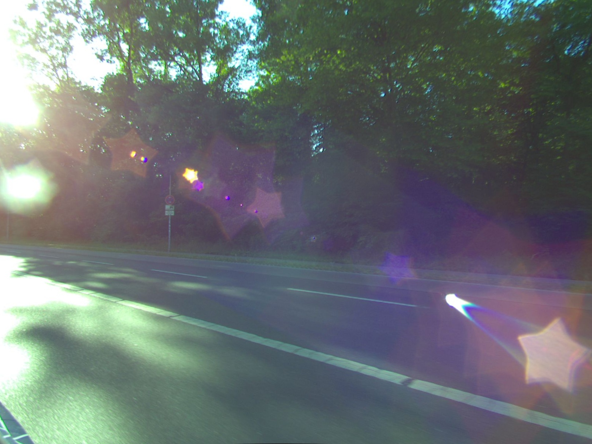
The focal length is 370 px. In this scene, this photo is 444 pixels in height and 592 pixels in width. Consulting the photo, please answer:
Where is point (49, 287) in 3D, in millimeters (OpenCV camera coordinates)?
(-6292, 1623, 9198)

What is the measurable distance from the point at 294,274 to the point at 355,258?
582 cm

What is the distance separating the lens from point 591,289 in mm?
7957

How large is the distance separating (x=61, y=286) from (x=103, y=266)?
4933mm

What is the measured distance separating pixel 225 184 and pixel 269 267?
18.7 metres

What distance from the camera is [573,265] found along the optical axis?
12184 mm

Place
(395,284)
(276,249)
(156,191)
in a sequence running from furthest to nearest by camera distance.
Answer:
(156,191) > (276,249) > (395,284)

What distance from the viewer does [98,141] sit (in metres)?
45.1

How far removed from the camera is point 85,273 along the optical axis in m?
11.8

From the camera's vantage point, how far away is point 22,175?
3830 cm

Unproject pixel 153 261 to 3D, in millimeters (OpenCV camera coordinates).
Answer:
(-6244, 1670, 16002)

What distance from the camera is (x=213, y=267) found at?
13.3 metres

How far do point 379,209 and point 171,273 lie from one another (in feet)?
36.7

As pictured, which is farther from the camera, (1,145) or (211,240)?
(1,145)

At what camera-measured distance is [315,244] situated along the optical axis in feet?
59.9

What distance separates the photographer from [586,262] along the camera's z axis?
1221cm

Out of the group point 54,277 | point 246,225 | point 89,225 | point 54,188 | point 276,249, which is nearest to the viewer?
point 54,277

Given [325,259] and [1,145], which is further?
[1,145]

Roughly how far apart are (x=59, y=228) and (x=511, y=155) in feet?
135

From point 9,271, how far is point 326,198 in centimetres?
1664

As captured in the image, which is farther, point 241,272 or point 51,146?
point 51,146

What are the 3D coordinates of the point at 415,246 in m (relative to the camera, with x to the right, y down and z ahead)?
(5.49, 1.10, 17.14)

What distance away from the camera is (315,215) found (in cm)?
1907
